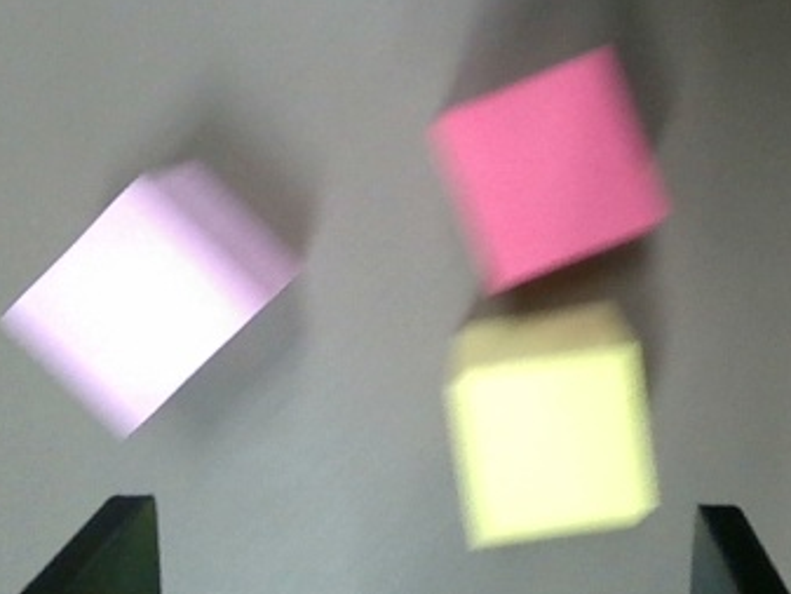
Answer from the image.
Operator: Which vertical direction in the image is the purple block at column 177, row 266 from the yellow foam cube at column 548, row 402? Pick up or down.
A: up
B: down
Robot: A
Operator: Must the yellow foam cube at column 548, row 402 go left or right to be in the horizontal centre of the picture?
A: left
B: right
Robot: A
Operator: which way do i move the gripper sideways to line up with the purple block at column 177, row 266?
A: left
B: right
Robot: A
